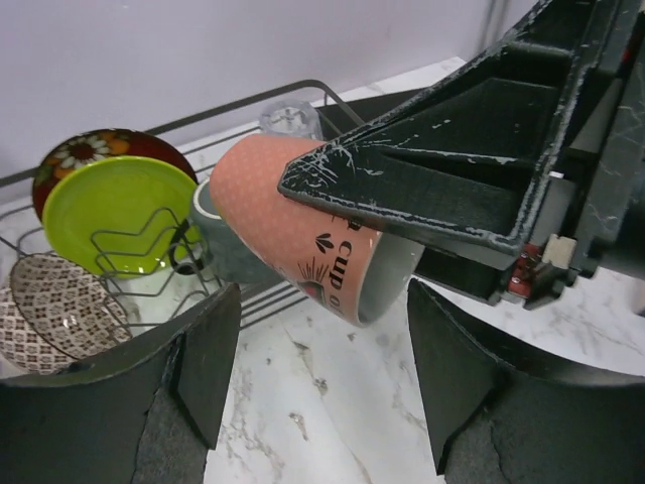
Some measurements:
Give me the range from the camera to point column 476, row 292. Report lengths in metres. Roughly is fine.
0.18 meters
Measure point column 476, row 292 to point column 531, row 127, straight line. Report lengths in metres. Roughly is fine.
0.09 meters
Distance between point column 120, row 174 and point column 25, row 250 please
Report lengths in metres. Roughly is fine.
0.23 meters
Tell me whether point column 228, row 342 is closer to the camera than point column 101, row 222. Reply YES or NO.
YES
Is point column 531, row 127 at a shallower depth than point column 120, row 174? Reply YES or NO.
YES
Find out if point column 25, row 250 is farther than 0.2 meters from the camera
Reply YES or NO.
YES
